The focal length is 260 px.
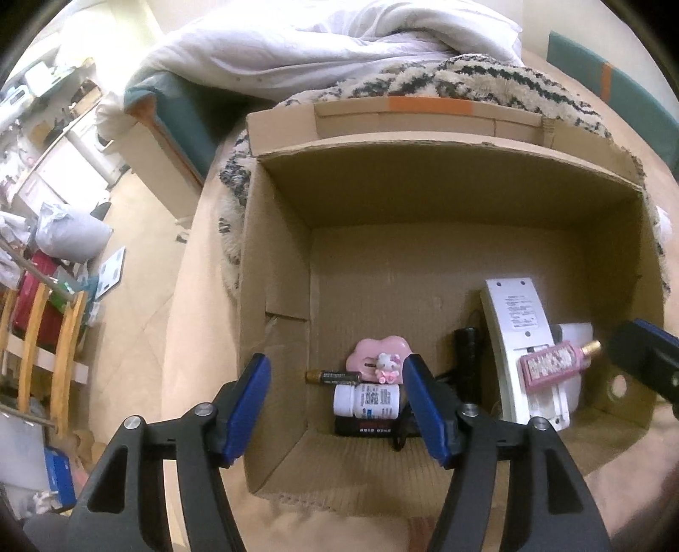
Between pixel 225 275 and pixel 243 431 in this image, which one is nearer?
pixel 243 431

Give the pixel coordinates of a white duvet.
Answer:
(318, 43)

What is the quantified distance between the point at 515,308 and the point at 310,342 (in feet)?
0.533

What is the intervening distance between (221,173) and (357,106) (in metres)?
0.169

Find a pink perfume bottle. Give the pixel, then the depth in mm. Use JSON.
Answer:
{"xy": [552, 367], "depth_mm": 115}

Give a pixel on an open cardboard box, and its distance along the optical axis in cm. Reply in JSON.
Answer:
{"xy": [446, 187], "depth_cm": 14.8}

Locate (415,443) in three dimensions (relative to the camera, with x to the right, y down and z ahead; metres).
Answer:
(0.060, 0.116, 0.167)

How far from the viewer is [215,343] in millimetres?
243

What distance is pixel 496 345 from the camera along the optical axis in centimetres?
15.7

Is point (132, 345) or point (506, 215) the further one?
point (132, 345)

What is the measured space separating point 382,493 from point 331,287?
157 millimetres

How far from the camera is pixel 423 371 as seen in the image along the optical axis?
97 mm

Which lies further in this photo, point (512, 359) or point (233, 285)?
point (233, 285)

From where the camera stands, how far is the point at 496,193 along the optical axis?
14.7 centimetres

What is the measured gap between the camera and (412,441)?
17.1 cm

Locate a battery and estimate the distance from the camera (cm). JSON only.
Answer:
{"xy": [333, 377], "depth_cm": 19.0}

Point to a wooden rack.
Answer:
(29, 347)

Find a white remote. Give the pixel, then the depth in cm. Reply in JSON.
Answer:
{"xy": [522, 340], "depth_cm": 14.2}

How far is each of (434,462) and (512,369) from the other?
78 millimetres

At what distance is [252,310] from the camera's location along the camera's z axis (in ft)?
0.407

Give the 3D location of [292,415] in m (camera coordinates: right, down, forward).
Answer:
(-0.032, 0.089, 0.168)

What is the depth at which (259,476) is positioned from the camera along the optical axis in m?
0.110

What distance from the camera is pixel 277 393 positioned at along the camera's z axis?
14.7cm
